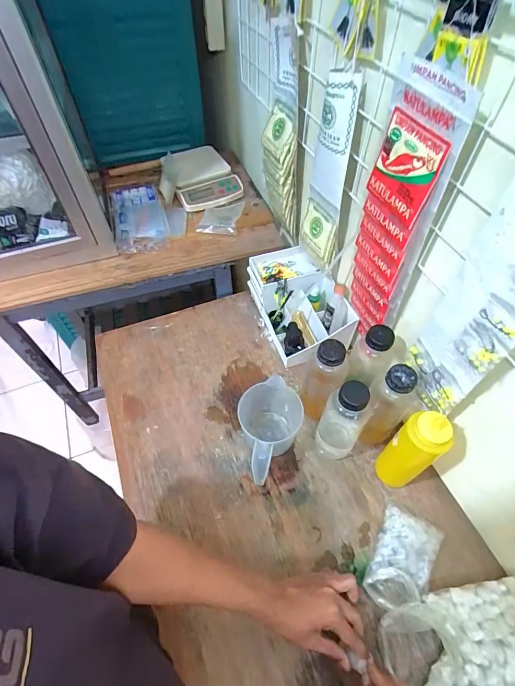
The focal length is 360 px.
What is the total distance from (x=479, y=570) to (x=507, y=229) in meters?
0.48

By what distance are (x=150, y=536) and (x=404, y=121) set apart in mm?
521

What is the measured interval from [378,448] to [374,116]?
1.670 feet

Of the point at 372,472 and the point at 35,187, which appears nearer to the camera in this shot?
the point at 372,472

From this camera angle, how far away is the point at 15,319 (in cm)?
78.9

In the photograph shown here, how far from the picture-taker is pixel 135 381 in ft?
2.35

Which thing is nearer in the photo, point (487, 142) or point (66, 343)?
point (487, 142)

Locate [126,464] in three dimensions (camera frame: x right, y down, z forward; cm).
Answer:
(-22.5, 20.9, 62.7)

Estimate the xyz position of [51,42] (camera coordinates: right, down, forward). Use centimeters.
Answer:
(-50.1, -73.0, 88.7)

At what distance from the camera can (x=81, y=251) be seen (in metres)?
0.76

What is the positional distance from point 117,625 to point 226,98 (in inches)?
39.29

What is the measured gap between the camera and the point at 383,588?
0.51 m

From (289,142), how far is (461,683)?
0.81 metres

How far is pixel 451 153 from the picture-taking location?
35.8 centimetres

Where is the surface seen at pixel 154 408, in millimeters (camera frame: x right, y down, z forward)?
(-193, 123, 682)

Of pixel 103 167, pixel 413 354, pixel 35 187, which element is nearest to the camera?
pixel 413 354

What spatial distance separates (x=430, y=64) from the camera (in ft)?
1.16

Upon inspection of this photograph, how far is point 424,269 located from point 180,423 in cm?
47.6

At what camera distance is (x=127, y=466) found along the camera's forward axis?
24.65 inches

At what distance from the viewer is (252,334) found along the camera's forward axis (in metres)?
0.77

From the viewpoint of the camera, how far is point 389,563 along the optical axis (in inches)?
20.23

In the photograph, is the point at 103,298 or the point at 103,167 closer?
the point at 103,298

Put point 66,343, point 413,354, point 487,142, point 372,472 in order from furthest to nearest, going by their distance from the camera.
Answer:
point 66,343 → point 372,472 → point 413,354 → point 487,142
